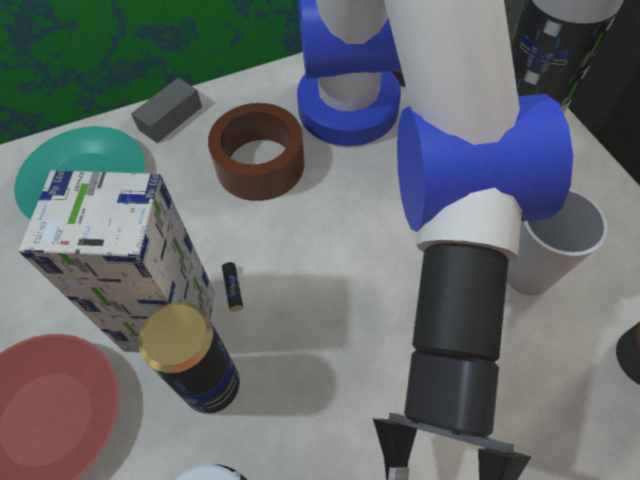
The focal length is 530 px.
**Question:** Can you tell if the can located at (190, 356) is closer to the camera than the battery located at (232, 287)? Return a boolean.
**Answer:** true

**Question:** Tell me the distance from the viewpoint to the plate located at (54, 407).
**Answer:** 479 mm

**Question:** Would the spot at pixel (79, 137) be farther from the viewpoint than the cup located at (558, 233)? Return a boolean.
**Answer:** true

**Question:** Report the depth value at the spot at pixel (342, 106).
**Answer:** 609 mm

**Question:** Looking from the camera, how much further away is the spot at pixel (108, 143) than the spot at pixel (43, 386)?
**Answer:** 141 mm

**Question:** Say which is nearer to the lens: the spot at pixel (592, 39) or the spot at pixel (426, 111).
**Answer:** the spot at pixel (426, 111)

